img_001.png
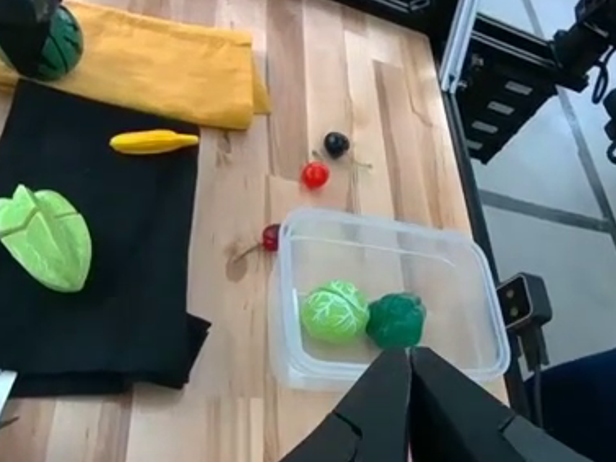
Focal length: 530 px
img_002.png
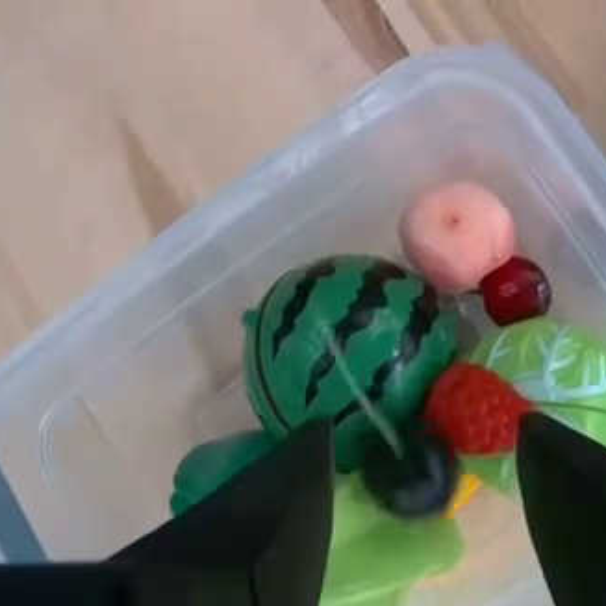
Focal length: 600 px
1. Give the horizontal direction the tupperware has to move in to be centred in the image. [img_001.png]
left
